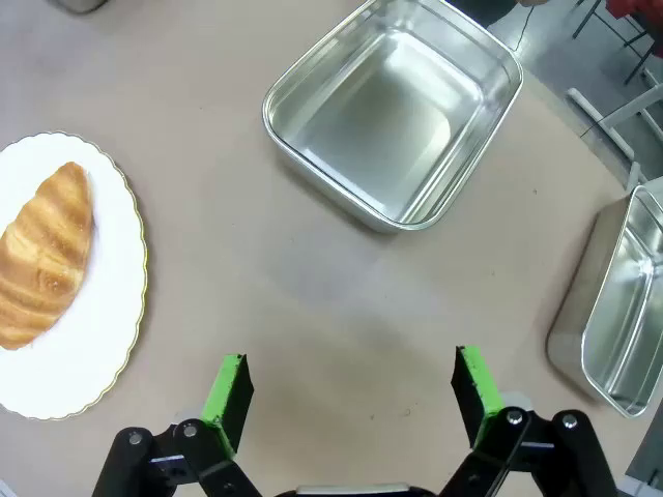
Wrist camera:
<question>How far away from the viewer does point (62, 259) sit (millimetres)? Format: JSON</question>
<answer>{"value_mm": 200}</answer>
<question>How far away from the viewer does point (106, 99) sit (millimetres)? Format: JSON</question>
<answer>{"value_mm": 249}</answer>
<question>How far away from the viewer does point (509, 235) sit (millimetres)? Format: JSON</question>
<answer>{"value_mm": 275}</answer>
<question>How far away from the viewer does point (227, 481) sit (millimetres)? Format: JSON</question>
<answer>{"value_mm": 74}</answer>
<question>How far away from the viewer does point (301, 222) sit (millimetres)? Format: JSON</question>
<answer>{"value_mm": 256}</answer>
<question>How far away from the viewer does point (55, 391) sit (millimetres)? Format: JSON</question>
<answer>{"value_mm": 205}</answer>
